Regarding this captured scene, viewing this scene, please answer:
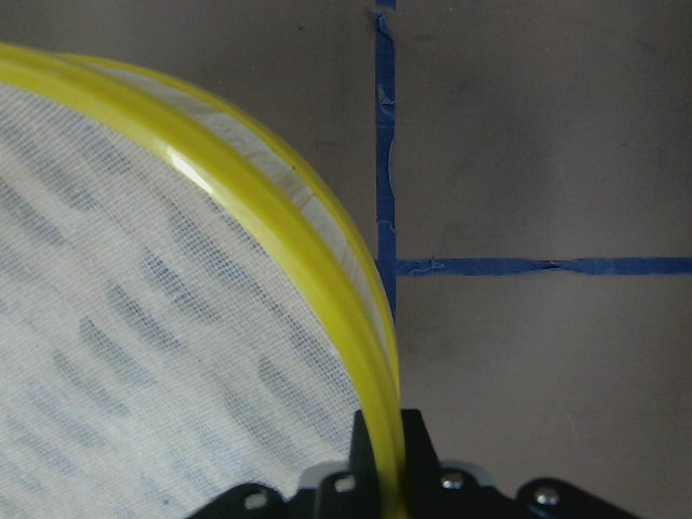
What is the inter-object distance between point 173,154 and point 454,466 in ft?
0.31

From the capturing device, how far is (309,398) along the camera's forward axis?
152 mm

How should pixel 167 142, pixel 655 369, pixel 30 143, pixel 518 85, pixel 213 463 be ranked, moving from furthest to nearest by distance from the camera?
1. pixel 655 369
2. pixel 518 85
3. pixel 213 463
4. pixel 30 143
5. pixel 167 142

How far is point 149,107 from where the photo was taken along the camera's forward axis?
0.10m

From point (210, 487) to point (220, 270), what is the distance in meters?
0.08

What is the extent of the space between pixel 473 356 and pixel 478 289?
0.134ft

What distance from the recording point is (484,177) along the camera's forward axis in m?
0.27

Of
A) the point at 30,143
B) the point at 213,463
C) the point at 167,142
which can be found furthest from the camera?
the point at 213,463

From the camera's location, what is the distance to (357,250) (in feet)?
0.48

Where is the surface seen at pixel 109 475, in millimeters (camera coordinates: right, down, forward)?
(-85, 77, 179)

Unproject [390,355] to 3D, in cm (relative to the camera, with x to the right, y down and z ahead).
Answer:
(1.2, 2.6, 13.7)

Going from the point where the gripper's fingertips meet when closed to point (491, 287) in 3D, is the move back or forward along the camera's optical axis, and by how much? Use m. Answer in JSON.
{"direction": "forward", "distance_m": 0.122}

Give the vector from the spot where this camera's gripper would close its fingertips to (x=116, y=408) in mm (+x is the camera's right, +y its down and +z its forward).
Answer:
(-90, -7, 9)

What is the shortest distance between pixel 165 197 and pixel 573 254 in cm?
22.1

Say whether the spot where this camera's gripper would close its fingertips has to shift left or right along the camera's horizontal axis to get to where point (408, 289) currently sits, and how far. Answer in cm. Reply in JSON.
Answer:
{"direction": "right", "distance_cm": 2.2}

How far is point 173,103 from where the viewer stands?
11.2 cm

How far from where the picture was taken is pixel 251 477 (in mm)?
169

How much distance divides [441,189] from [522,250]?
56mm

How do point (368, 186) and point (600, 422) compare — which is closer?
point (368, 186)

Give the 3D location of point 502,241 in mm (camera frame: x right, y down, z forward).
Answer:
(84, -10, 275)

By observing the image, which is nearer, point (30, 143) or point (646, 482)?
point (30, 143)

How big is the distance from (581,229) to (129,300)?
0.23 m

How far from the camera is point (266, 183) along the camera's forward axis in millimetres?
110

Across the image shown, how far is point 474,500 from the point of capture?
0.349 ft

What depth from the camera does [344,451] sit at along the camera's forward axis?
0.511ft

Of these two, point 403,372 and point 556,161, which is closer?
point 556,161

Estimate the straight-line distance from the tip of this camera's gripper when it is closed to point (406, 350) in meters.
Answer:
0.14
